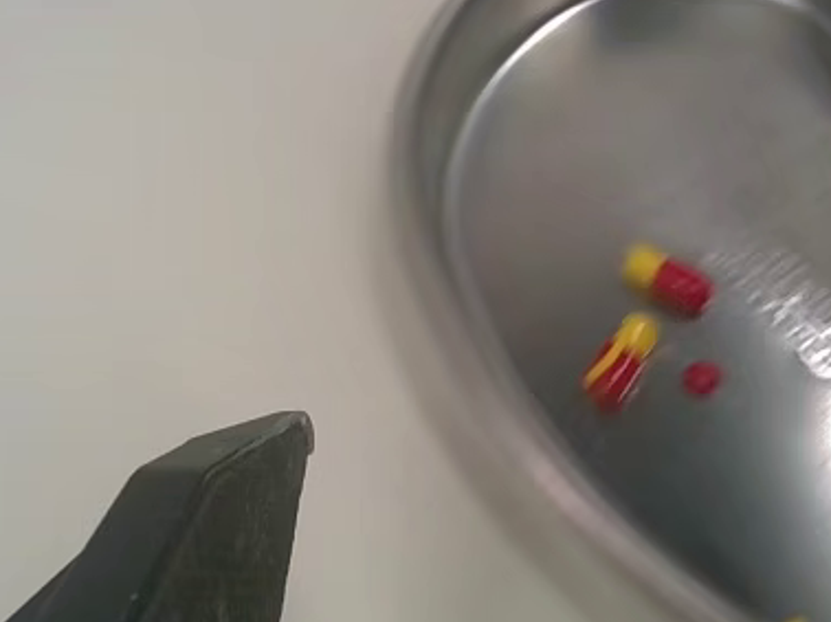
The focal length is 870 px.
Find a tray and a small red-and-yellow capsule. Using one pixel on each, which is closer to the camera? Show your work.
Tray: pixel (713, 71), depth ≈ 19.3 cm
Small red-and-yellow capsule: pixel (618, 363), depth ≈ 16.8 cm
Compare the depths: 16.8 < 19.3
Closer: small red-and-yellow capsule
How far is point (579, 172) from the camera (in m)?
0.190
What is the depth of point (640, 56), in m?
0.196
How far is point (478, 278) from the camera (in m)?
0.181
